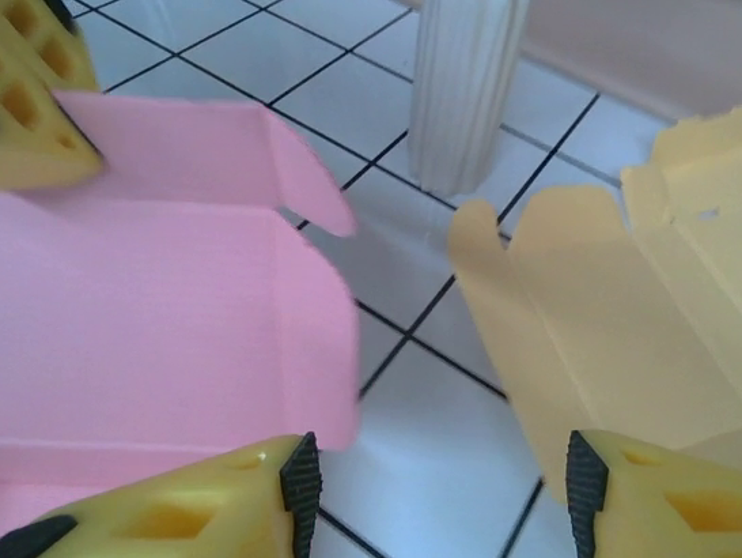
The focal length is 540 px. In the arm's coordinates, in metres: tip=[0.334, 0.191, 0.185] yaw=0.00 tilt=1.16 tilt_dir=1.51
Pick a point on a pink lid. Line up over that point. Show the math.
Pink lid: at (173, 300)
Where the gripper would land: below the picture
Gap right in the picture ≈ -0.087 m
Gap up in the picture ≈ 0.081 m
Picture right, in the arm's axes = (cos(yaw), sin(yaw)) = (cos(0.00), sin(0.00)) = (1.000, 0.000)
Picture up, in the arm's axes = (-sin(yaw), cos(yaw)) = (0.000, 1.000)
Move = gap right × picture right + gap up × picture up = -0.087 × (1.000, 0.000) + 0.081 × (0.000, 1.000) = (-0.087, 0.081) m
Target = tip + move = (0.334, 0.191) + (-0.087, 0.081) = (0.247, 0.272) m
Distance to move = √((-0.087)² + 0.081²) = 0.119 m
Lined up already (within 0.02 m)? 0.119 ≥ 0.02, so no
